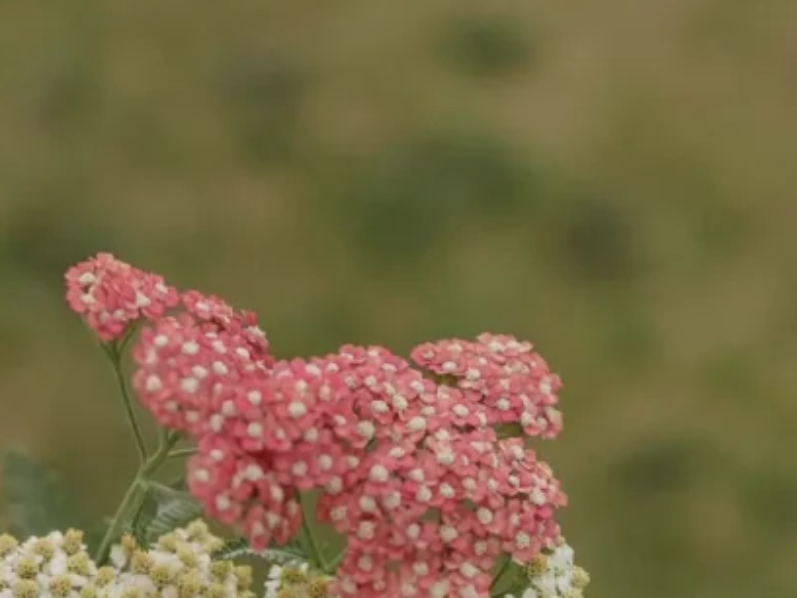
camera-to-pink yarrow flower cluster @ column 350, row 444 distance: 69.8 cm.
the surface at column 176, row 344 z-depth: 70.0 cm.
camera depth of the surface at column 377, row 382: 70.8 cm.
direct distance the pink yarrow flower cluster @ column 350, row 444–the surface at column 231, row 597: 6.0 cm.
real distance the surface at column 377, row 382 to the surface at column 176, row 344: 5.2 cm.
